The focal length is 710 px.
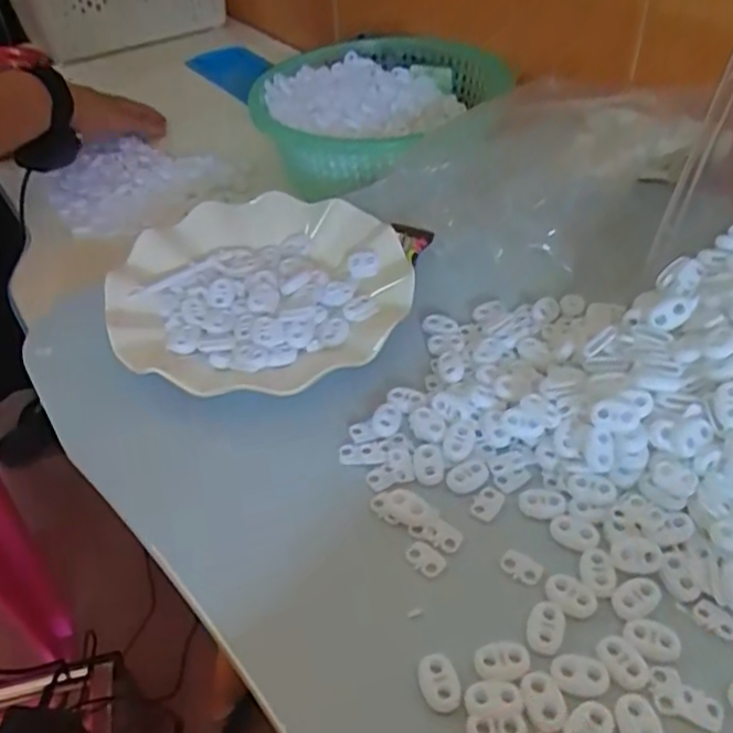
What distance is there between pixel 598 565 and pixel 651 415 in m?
0.077

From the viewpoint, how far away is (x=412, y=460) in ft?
1.173

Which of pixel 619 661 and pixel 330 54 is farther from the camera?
pixel 330 54

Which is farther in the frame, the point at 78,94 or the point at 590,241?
the point at 78,94

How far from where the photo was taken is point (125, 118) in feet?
2.757

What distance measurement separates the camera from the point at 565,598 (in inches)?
11.89

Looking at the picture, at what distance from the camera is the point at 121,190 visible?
69.9 cm

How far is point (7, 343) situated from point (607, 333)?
0.717 metres

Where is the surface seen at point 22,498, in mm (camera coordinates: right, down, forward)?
(-593, 228, 1218)

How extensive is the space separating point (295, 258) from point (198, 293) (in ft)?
0.224

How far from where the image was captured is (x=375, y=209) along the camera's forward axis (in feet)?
1.729

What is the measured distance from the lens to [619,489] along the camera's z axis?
1.088 feet

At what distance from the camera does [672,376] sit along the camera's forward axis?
344mm

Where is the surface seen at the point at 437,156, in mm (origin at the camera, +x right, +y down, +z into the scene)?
(51, -149, 501)

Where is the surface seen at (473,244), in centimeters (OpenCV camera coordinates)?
(7.3, -8.3, 48.2)

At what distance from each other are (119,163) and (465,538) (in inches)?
23.43

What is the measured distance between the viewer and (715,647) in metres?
0.288

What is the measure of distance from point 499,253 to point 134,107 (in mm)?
571

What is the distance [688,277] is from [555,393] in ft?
0.309

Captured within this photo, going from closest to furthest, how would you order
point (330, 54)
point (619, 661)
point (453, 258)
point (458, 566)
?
1. point (619, 661)
2. point (458, 566)
3. point (453, 258)
4. point (330, 54)

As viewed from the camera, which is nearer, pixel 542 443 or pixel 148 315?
pixel 542 443

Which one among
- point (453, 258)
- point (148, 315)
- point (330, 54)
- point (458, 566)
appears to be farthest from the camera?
point (330, 54)

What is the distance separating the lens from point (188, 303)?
433 millimetres
